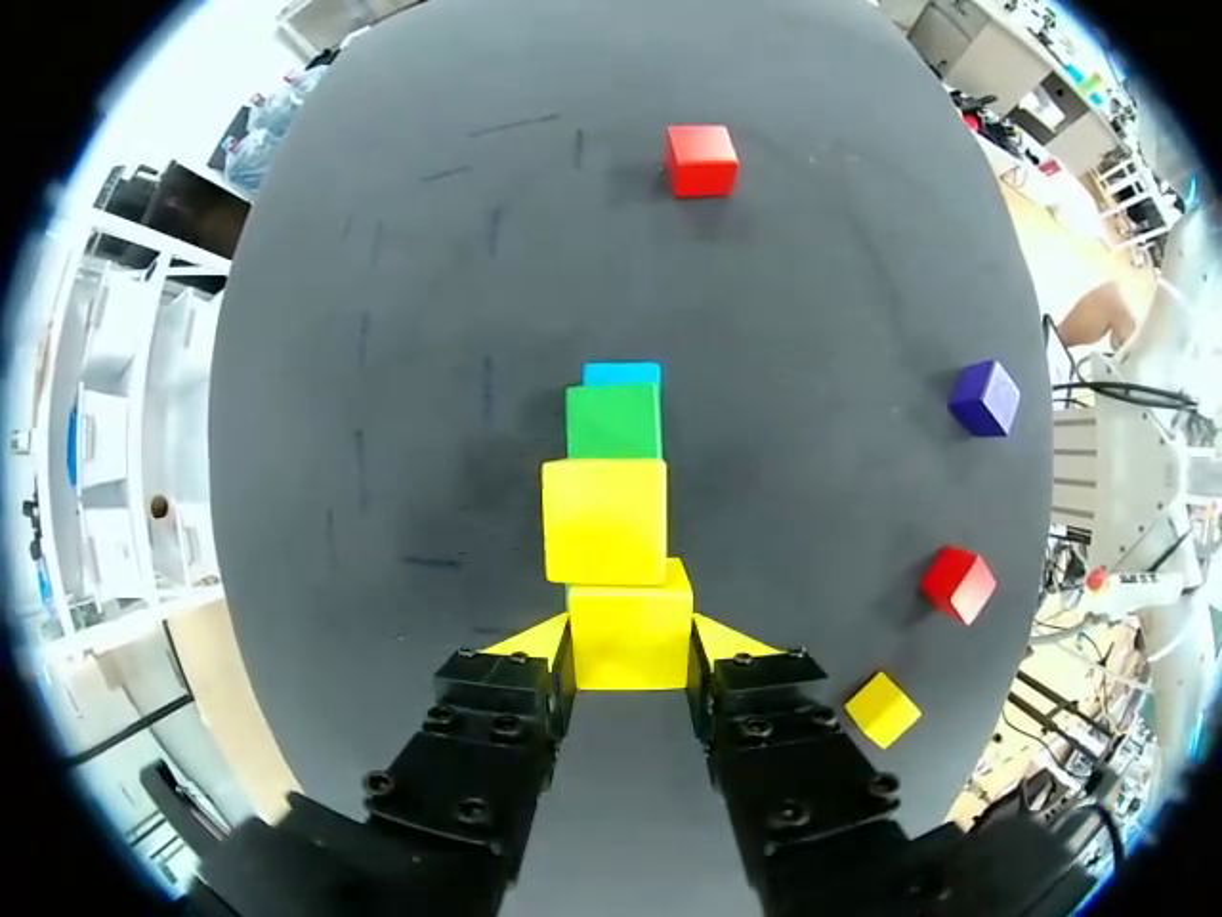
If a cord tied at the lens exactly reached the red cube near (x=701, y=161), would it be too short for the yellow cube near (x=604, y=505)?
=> No.
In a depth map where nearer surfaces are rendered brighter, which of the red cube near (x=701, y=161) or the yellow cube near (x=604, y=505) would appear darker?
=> The red cube.
